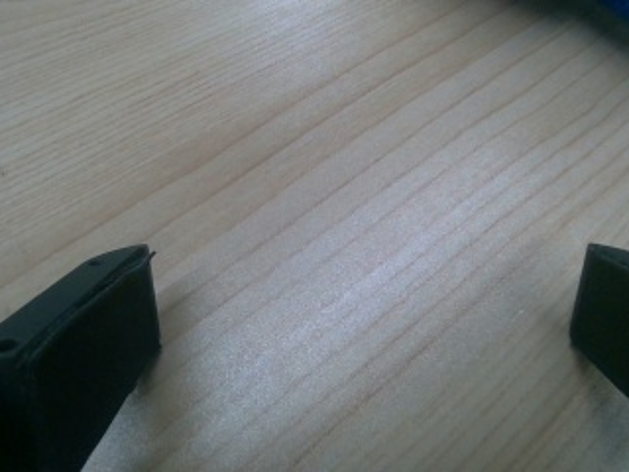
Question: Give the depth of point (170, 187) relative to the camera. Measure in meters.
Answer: ~0.114 m

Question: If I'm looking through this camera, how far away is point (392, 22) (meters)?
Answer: ~0.142 m

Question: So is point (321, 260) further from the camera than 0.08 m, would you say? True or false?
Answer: True

